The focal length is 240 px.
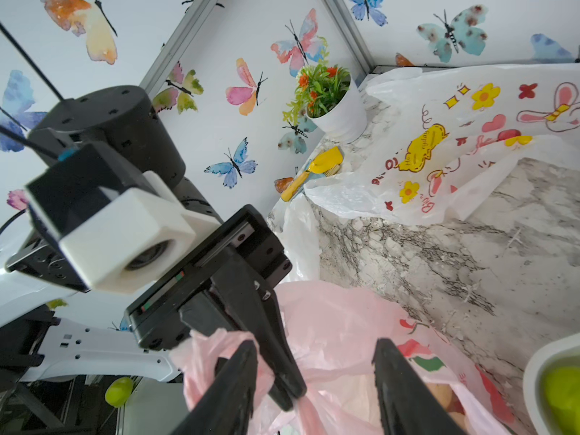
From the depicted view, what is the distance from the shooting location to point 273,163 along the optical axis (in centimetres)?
74.7

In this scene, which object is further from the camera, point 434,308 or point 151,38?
point 151,38

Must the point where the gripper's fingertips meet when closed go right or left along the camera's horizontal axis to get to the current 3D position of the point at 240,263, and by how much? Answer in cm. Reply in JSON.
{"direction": "left", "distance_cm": 3.7}

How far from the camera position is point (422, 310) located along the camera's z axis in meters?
0.350

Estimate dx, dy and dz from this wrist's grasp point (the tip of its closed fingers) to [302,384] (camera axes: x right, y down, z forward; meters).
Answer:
(-0.001, 0.028, 0.028)

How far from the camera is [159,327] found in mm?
140

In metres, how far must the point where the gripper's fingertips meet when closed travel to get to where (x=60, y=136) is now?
0.174

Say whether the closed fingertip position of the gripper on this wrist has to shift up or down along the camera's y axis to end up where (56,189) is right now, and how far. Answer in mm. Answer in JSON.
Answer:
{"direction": "up", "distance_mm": 59}

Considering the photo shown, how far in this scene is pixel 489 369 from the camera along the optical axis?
0.905 ft

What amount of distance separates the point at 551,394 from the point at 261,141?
0.690 m

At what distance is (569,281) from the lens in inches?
10.06

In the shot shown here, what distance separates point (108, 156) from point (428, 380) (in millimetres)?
258

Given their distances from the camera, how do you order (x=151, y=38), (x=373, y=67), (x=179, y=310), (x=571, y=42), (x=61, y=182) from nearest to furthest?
(x=61, y=182)
(x=179, y=310)
(x=571, y=42)
(x=151, y=38)
(x=373, y=67)

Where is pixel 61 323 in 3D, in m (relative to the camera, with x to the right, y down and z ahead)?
(-0.309, 0.134, 0.359)

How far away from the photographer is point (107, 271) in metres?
0.084

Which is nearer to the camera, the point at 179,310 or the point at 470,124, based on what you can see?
the point at 179,310

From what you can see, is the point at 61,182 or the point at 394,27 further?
the point at 394,27

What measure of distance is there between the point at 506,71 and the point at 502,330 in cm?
35.1

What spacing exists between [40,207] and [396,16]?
67.2 centimetres

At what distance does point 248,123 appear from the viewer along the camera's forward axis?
670 millimetres

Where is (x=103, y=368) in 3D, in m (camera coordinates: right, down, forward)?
(-0.265, 0.203, 0.374)

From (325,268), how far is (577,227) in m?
0.373

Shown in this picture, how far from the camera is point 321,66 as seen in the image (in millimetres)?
500

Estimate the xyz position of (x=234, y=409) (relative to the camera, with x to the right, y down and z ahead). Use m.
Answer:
(-0.016, 0.054, 0.075)

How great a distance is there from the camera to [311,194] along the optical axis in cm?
49.2

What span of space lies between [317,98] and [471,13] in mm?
301

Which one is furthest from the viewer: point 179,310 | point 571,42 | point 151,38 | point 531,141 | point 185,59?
point 185,59
